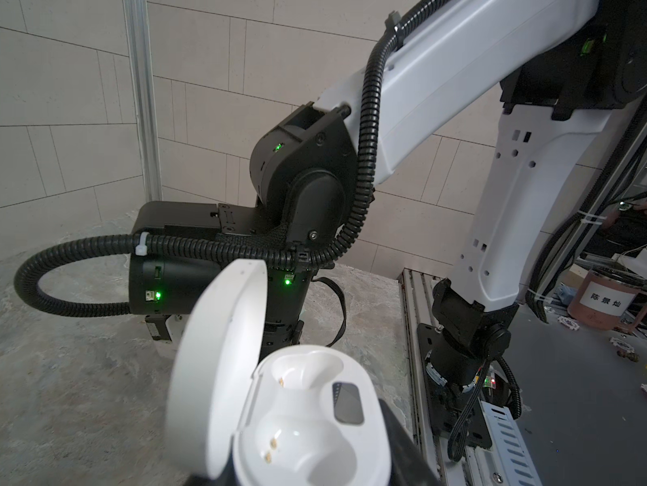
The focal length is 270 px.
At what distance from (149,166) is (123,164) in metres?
0.069

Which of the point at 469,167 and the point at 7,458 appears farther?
the point at 469,167

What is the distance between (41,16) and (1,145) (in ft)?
0.722

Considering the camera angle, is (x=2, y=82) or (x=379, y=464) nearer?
(x=379, y=464)

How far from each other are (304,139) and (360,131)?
0.033 metres

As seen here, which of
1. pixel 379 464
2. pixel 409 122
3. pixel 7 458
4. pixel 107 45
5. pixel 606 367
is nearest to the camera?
pixel 379 464

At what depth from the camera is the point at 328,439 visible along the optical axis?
64 mm

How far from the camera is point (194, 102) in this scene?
0.670m

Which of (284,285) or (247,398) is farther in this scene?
(284,285)

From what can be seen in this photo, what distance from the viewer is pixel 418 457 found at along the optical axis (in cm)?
6.3

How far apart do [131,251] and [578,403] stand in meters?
0.611

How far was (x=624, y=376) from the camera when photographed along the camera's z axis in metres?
0.497

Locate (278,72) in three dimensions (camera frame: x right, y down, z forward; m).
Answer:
(-0.101, -0.349, 0.606)

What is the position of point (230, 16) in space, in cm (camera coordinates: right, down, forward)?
(-19.8, -44.8, 58.6)

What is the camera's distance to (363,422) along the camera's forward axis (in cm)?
6.8

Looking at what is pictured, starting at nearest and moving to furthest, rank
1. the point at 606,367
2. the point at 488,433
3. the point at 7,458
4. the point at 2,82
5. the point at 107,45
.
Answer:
1. the point at 7,458
2. the point at 488,433
3. the point at 2,82
4. the point at 606,367
5. the point at 107,45

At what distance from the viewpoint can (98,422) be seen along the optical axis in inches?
10.35

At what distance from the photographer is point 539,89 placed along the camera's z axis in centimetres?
25.1

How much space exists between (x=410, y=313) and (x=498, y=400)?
0.604ft

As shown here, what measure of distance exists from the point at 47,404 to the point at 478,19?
0.490m

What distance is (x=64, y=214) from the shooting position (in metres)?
0.572

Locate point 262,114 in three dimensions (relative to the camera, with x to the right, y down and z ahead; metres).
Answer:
(-0.146, -0.282, 0.646)

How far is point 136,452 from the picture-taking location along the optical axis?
0.808ft
